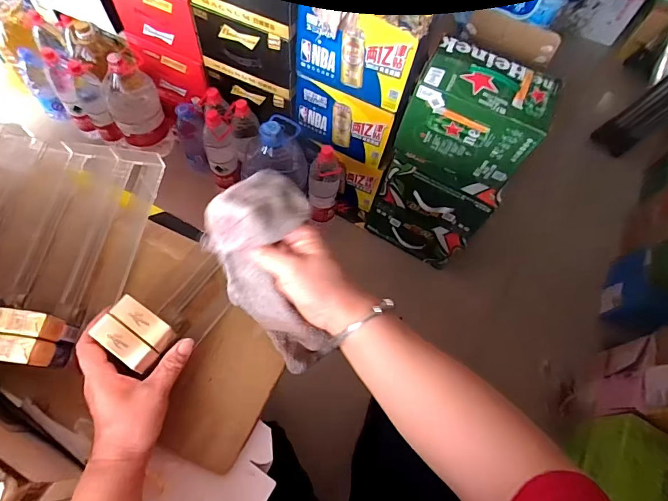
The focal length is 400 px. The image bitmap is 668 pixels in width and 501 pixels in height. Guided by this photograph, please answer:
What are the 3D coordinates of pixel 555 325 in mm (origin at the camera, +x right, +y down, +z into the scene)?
(679, 230, 1260)

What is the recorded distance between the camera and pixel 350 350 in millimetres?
354

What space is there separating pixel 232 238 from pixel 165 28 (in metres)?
1.018

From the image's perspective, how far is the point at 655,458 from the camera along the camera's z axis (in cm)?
83.7

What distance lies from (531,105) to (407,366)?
2.381 ft

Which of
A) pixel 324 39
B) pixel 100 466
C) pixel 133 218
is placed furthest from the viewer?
pixel 324 39

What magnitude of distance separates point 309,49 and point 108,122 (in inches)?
29.05

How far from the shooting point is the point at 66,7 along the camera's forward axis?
1.219 m

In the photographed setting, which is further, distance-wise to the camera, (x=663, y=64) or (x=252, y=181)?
(x=663, y=64)

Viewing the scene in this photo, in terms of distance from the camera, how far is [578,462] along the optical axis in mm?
972

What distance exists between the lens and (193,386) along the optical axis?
438 mm

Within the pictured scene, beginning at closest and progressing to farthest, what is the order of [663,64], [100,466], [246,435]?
[100,466] → [246,435] → [663,64]

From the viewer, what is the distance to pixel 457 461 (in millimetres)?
321

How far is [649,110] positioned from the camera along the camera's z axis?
4.925 ft

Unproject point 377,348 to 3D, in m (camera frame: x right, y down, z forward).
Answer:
(0.036, 0.084, 0.343)

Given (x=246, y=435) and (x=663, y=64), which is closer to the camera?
(x=246, y=435)

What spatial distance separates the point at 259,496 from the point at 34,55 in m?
1.518

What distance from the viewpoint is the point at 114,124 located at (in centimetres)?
126.1

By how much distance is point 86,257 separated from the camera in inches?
18.68

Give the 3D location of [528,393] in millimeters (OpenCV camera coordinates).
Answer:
(546, 403, 1148)

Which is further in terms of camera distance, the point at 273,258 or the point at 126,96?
the point at 126,96

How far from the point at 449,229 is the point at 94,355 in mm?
927

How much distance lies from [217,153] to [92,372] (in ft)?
3.011
